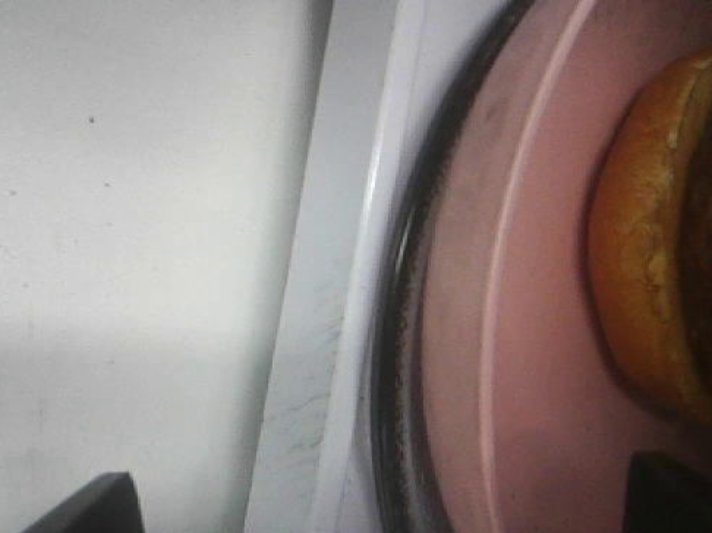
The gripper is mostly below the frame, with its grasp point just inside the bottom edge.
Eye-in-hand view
lateral and vertical TCP move to the burger at (689, 293):
right 3 inches, up 1 inch
the plate at (519, 438) forward distance from tips along the approach axis:
3 inches
the plate at (519, 438) lateral side relative to the gripper:
right
